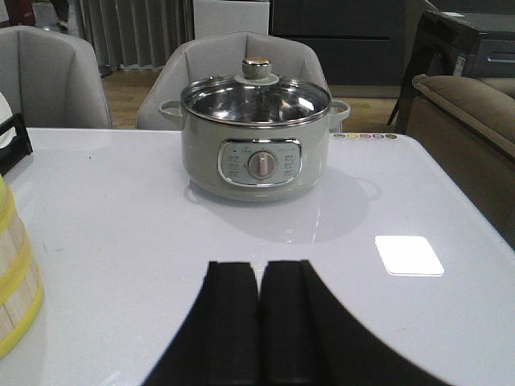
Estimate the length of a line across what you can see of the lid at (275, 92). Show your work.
True span ~ 23.2 cm
Edges: (182, 92), (327, 92)
Apparent span = 327 - 182 = 145 px
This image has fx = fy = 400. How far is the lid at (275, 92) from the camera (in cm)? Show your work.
Distance = focal length * true span / apparent span = 400 * 23.2 / 145 = 64.0 cm
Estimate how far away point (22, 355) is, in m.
0.387
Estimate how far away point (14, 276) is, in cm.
38.9
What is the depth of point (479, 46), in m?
1.607
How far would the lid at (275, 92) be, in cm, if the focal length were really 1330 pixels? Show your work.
Distance = focal length * true span / apparent span = 1330 * 23.2 / 145 = 212.8 cm
